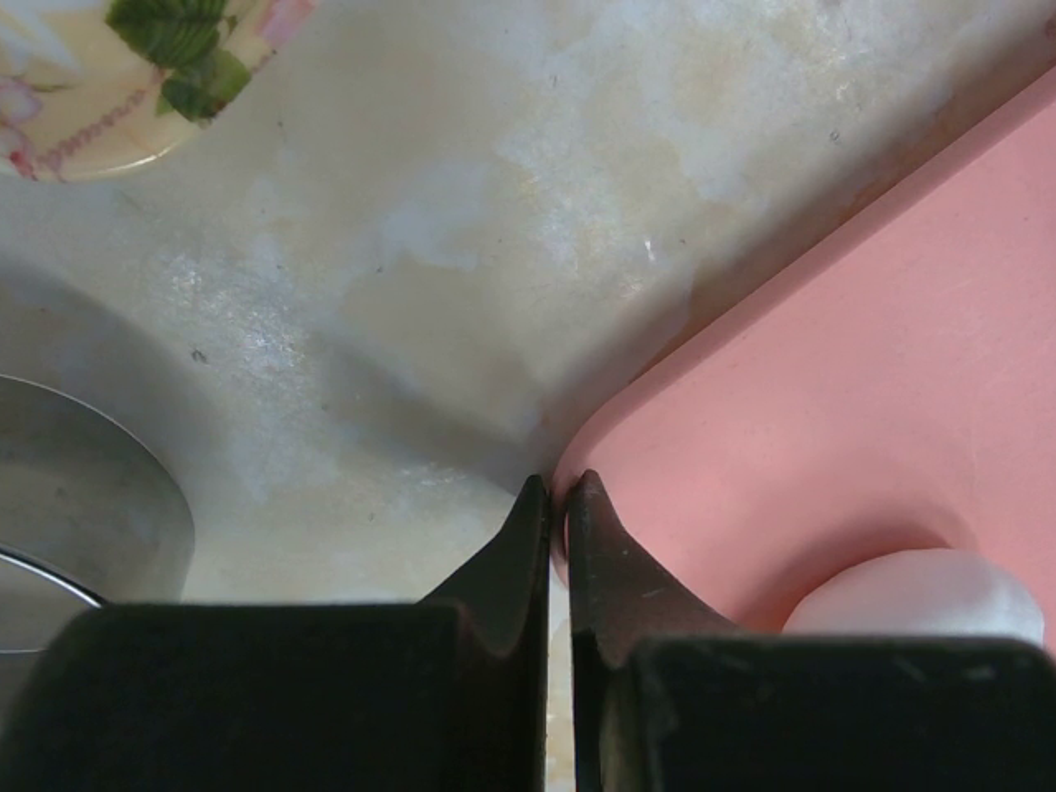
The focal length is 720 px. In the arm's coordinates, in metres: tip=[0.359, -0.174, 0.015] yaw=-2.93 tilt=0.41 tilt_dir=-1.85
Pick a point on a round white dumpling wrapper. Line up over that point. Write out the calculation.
Round white dumpling wrapper: pixel (919, 593)
Where the gripper would land: (563, 484)
Gap right in the picture ≈ 0.078 m
Gap up in the picture ≈ -0.027 m
Picture right, in the arm's axes = (cos(yaw), sin(yaw)) = (cos(-2.93), sin(-2.93)) = (-0.978, -0.210)
Picture up, in the arm's axes = (-sin(yaw), cos(yaw)) = (0.210, -0.978)
Move = gap right · picture right + gap up · picture up = 0.078 · (-0.978, -0.210) + (-0.027) · (0.210, -0.978) = (-0.082, 0.010) m
Goal = tip + move = (0.359, -0.174) + (-0.082, 0.010) = (0.277, -0.164) m
Distance to move = √((-0.082)² + 0.010²) = 0.083 m
Lined up already (within 0.02 m)? 0.083 ≥ 0.02, so no
